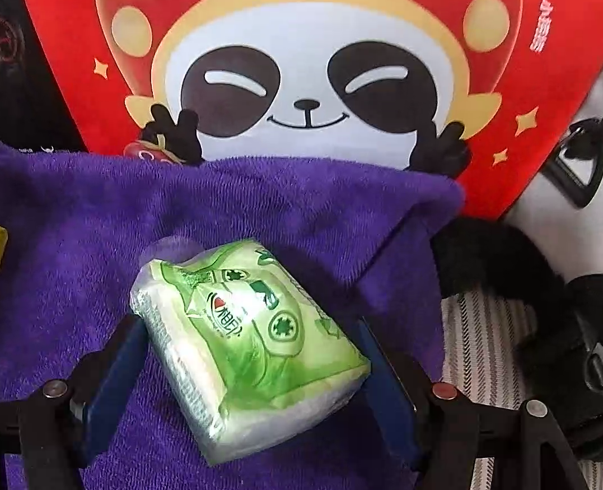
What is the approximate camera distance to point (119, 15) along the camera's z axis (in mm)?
88

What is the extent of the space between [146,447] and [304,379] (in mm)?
75

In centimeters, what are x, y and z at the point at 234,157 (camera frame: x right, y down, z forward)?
(-2.6, -3.5, 13.3)

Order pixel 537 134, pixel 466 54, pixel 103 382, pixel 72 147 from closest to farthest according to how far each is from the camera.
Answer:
pixel 103 382 < pixel 466 54 < pixel 537 134 < pixel 72 147

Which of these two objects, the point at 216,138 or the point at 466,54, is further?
the point at 216,138

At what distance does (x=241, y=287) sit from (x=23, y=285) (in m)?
0.12

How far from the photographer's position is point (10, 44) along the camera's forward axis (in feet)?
0.31

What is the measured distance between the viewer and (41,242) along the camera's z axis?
0.14 meters

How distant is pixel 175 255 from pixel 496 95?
0.14m

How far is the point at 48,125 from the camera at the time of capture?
140mm

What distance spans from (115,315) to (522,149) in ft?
0.62

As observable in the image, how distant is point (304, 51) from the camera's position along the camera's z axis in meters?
0.10

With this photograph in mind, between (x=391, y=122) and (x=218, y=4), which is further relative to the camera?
(x=391, y=122)

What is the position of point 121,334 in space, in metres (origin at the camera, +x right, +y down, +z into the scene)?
(-0.052, 0.027, 0.090)

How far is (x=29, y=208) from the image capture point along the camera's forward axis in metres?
0.14

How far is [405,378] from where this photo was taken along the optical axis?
0.271 feet

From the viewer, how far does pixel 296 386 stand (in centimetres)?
8.6

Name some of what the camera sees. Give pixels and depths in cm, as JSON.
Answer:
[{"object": "red panda paper bag", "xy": [327, 7], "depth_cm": 8.5}]
